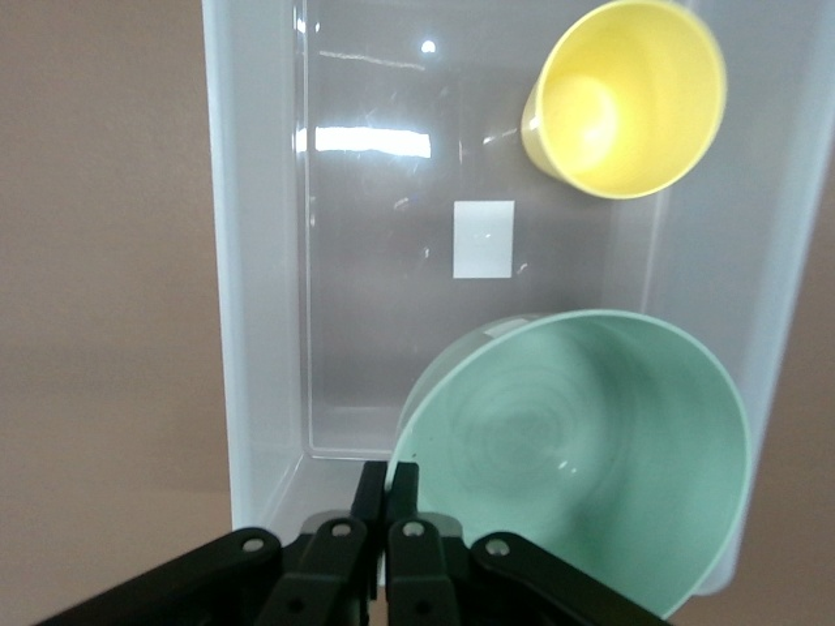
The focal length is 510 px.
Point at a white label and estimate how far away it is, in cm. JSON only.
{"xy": [483, 238], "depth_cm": 30.3}
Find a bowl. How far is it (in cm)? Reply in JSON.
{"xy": [587, 457], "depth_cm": 21.5}
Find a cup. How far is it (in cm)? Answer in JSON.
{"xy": [626, 98], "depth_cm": 26.6}
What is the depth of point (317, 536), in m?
0.115
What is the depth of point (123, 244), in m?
0.302
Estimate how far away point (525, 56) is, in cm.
28.0
